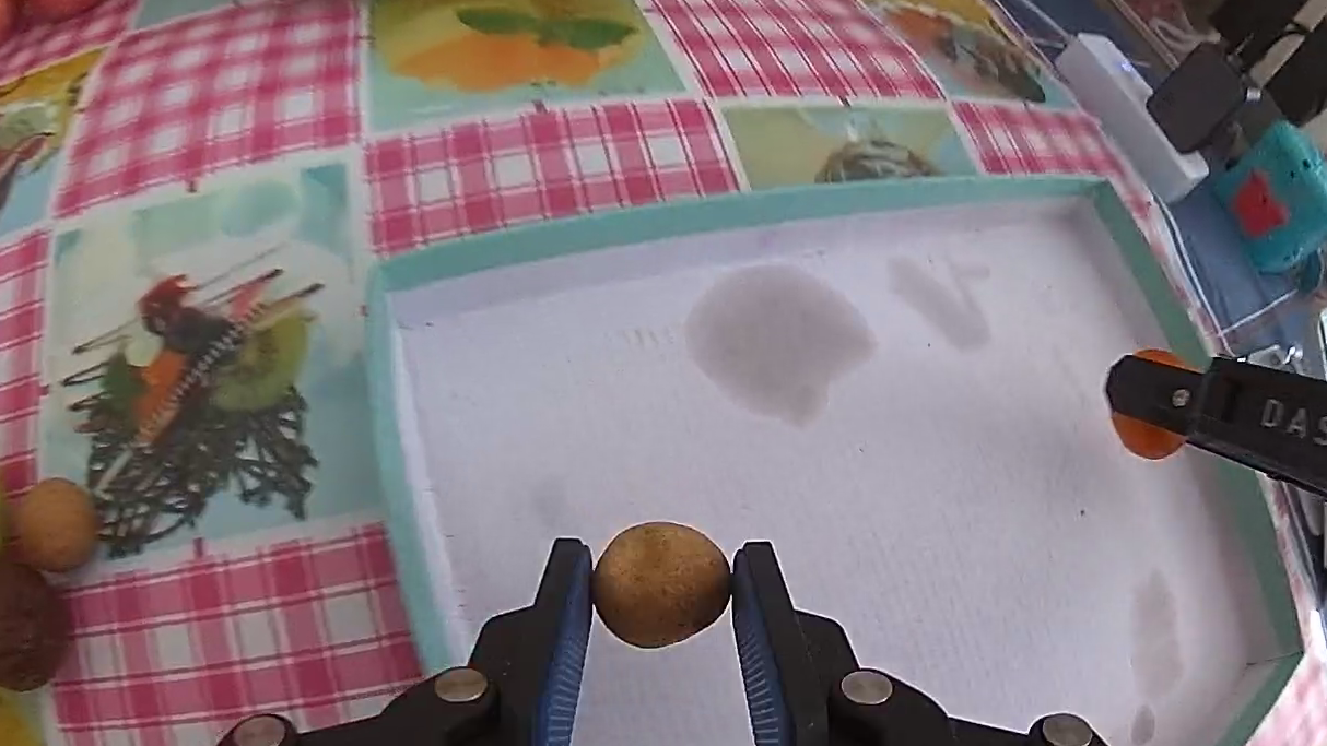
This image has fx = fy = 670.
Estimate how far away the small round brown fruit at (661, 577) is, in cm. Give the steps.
Real size ≈ 2.3 cm
Edges: (661, 522), (661, 646)
Size in pixels = 646 - 522 = 124 px
Depth = focal length * real size / size in pixels = 670 * 2.3 / 124 = 12.4 cm
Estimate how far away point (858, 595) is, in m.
0.17
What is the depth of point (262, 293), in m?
0.17
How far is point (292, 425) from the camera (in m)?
0.16
